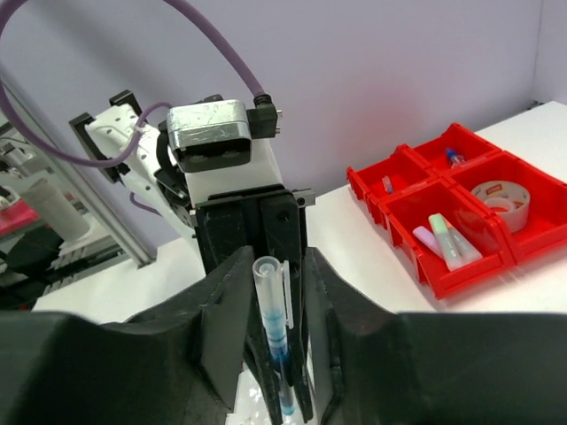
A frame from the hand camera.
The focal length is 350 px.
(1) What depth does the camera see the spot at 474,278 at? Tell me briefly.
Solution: The depth at the spot at 474,278 is 48.4cm.
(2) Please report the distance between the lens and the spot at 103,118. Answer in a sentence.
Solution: The distance from the camera to the spot at 103,118 is 44.4cm.
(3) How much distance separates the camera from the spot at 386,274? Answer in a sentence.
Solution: The distance from the camera to the spot at 386,274 is 57.4cm.
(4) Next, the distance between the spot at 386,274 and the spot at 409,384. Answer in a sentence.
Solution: The segment joining the spot at 386,274 and the spot at 409,384 has a length of 57.1cm.
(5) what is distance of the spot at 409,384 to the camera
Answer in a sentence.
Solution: The range from the camera to the spot at 409,384 is 3.0cm.
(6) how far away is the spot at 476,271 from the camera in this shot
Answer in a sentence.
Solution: From the viewpoint of this photo, the spot at 476,271 is 48.4cm away.
